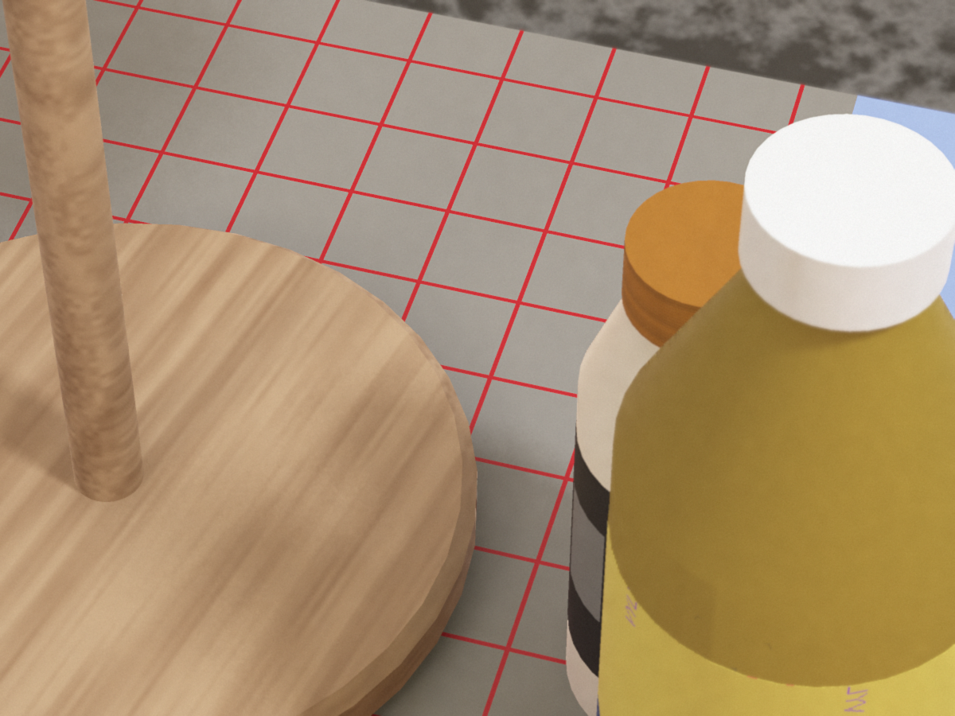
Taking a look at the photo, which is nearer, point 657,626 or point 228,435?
point 657,626

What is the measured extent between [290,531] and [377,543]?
18mm

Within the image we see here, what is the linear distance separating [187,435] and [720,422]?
200mm

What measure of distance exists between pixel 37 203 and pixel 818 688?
0.176m

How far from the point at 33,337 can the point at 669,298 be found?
18.4 cm

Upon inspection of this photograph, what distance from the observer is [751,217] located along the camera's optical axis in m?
0.412

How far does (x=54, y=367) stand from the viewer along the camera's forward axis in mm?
621

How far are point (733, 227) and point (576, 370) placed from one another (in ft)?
0.464

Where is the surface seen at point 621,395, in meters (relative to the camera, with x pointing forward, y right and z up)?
(0.513, 0.025, -0.007)

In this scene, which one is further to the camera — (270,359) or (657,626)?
(270,359)

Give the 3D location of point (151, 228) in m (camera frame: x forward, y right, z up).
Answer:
(0.648, -0.071, 0.028)

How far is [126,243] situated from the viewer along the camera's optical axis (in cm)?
64.5

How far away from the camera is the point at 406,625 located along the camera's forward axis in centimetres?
57.7

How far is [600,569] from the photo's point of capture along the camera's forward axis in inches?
21.40

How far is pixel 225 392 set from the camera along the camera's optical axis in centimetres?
61.7

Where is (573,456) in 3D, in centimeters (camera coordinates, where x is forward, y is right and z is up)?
(62.4, 2.0, -2.1)

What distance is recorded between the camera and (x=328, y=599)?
581 mm

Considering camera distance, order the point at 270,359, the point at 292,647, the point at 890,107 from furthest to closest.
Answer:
the point at 890,107 > the point at 270,359 > the point at 292,647

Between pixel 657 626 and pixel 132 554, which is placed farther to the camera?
pixel 132 554

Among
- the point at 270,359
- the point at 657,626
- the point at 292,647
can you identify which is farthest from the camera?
the point at 270,359

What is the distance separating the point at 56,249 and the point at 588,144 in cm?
17.8

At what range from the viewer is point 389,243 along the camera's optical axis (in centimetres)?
66.5

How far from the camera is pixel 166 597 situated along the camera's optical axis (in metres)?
0.581
